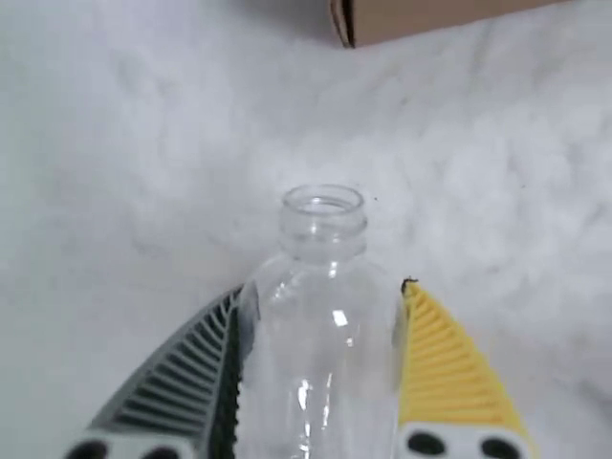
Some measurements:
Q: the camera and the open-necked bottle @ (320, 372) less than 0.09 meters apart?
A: no
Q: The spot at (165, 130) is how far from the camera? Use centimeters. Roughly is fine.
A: 15 centimeters
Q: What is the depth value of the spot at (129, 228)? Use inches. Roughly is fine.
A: 6 inches
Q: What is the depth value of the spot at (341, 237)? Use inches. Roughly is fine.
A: 6 inches
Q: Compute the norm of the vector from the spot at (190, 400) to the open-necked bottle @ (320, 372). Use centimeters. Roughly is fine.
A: 6 centimeters
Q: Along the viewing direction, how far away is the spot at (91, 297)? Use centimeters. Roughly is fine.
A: 16 centimeters
